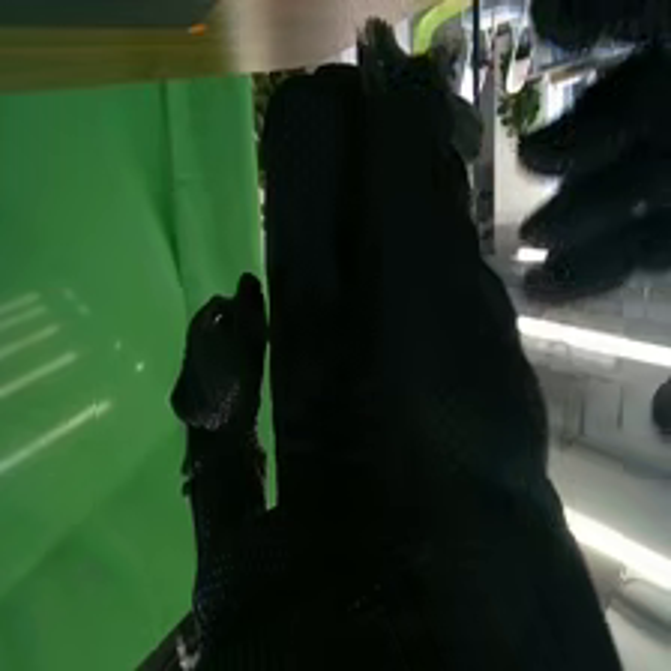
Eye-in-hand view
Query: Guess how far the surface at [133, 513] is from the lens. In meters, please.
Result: 1.157 m
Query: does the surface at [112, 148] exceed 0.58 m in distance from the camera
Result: yes
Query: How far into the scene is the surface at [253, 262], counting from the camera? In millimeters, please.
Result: 1455 mm
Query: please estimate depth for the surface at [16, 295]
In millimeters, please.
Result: 898 mm
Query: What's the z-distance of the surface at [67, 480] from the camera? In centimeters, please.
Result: 101.4 cm
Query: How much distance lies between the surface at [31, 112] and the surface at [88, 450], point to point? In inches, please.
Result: 22.1 in
